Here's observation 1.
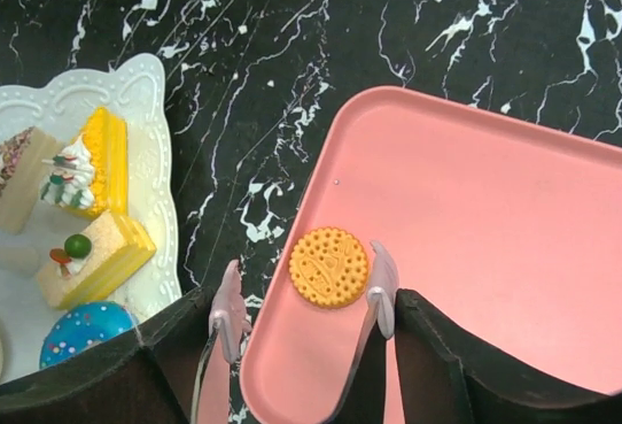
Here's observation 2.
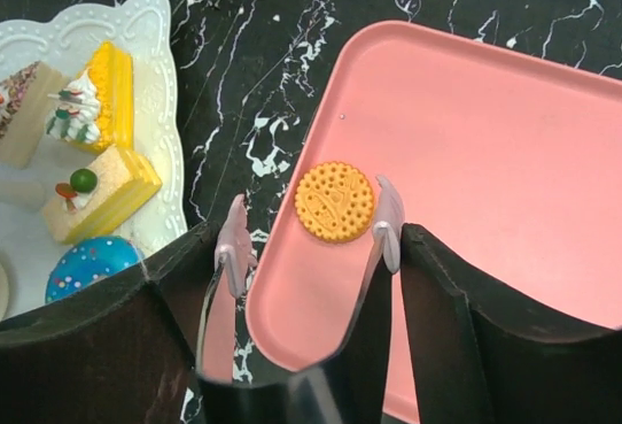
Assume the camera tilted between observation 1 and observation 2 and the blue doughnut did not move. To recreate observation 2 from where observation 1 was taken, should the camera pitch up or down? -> down
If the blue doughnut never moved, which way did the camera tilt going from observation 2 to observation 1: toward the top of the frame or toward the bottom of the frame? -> toward the top of the frame
